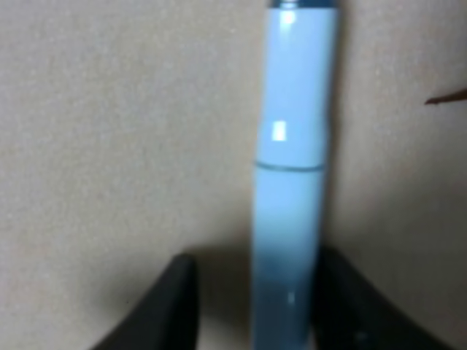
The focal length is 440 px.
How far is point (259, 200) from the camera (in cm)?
10.6
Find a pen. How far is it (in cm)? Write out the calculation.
Location: (292, 175)
Endpoints: (253, 171), (325, 177)
Size in pixels = sqrt((325 - 253)^2 + (177 - 171)^2) = 72 px
True size ≈ 1.7 cm
Depth = focal length * true size / size in pixels = 440 * 1.7 / 72 = 10.4 cm
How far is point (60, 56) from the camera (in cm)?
10.6
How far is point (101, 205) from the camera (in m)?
0.121
